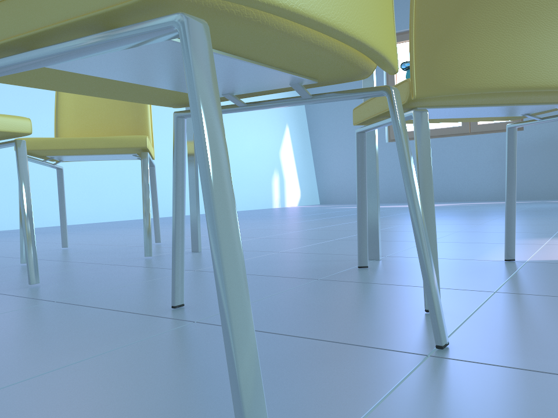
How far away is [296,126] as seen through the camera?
251 inches

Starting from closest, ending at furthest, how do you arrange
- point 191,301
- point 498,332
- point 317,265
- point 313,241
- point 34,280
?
1. point 498,332
2. point 191,301
3. point 34,280
4. point 317,265
5. point 313,241

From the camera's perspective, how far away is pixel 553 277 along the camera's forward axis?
3.36 ft

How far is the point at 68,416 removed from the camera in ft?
1.50

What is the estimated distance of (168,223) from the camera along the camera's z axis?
11.6 ft

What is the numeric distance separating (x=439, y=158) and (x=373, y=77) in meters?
4.67

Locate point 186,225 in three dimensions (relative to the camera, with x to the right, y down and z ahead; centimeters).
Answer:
(-57, 10, 318)

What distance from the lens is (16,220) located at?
3455 mm

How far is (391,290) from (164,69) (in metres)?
0.60

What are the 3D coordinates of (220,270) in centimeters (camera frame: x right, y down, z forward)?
(-4, 4, 32)

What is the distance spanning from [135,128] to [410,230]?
4.01 feet

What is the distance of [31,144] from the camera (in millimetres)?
1524

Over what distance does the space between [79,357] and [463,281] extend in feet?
2.37

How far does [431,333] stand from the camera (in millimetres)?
671

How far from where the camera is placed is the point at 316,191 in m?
6.55

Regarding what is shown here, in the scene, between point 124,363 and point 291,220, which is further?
point 291,220

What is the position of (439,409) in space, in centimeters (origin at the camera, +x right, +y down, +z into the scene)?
(14, 17, 44)

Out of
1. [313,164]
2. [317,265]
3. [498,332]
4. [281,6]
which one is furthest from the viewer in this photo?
[313,164]

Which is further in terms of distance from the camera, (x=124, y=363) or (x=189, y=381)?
(x=124, y=363)

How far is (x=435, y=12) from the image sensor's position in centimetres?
80

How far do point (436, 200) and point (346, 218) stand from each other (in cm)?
284

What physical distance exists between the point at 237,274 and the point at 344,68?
35 centimetres
